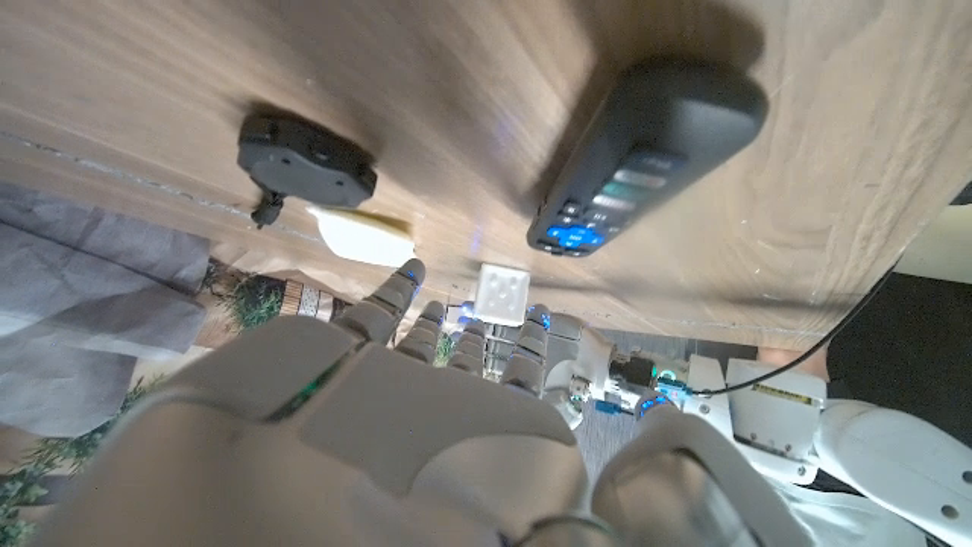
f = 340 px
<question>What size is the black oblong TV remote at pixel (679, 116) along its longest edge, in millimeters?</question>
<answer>I'd say 82 millimeters.</answer>
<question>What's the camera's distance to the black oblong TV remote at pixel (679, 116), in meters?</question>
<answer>About 0.087 meters.</answer>
